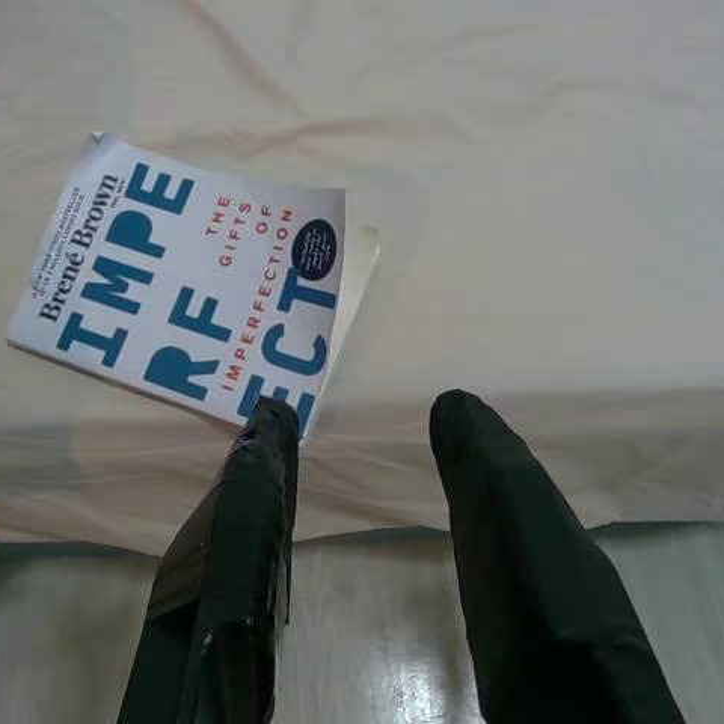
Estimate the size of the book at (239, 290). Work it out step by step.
Actual span ≈ 20.4 cm
Edge pixels: (50, 222), (345, 328)
Span in pixels = √((345 − 50)² + (328 − 222)²) = 313 px
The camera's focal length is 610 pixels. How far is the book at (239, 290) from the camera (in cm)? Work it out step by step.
Distance from the camera = focal length × actual span / span in pixels = 610 × 20.4 / 313 = 39.8 cm
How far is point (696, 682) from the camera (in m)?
0.671
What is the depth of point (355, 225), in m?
0.389
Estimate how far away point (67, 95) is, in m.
0.474
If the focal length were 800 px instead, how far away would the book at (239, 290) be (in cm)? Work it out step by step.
Distance from the camera = focal length × actual span / span in pixels = 800 × 20.4 / 313 = 52.1 cm
